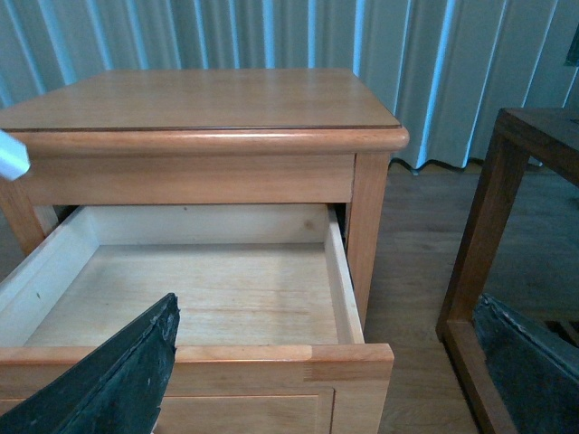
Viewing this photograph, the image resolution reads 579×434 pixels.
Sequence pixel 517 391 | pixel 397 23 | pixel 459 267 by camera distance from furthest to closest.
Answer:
pixel 397 23 → pixel 459 267 → pixel 517 391

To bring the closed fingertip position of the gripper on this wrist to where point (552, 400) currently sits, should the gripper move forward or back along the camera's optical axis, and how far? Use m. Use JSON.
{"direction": "back", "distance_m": 0.027}

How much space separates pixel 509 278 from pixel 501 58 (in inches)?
34.82

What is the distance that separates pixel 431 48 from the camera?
1333 millimetres

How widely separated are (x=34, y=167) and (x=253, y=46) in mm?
1133

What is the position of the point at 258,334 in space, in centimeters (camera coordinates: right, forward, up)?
(-3.4, 39.1, -12.4)

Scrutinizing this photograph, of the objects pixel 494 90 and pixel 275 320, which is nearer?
pixel 275 320

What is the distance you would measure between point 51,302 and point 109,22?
47.78 inches

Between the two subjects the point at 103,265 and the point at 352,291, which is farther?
the point at 103,265

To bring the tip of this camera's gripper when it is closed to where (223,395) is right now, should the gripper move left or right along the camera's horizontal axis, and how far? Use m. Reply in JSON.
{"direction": "left", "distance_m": 0.056}

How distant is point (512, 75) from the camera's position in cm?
134.3

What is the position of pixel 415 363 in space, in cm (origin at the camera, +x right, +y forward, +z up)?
(25.1, 71.5, -28.3)

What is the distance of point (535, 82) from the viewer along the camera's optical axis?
135.6 centimetres

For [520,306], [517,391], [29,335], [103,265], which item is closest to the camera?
[517,391]

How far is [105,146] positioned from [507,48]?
1.475 meters

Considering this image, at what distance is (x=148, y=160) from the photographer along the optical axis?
1.267 ft

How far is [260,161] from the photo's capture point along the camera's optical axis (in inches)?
15.29

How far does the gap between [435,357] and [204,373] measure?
61.9 centimetres

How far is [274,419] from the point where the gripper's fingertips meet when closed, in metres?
0.219

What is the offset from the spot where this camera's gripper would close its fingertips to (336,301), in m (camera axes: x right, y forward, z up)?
(0.042, 0.290, -0.065)

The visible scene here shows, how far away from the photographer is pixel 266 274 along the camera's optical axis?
1.556 ft

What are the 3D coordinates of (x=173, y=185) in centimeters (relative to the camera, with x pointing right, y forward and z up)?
(-13.1, 40.4, 4.0)

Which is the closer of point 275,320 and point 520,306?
point 275,320

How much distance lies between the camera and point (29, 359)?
245mm

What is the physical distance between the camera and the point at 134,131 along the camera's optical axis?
0.369 m

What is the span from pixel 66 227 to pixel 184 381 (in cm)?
30.5

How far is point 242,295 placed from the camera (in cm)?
44.3
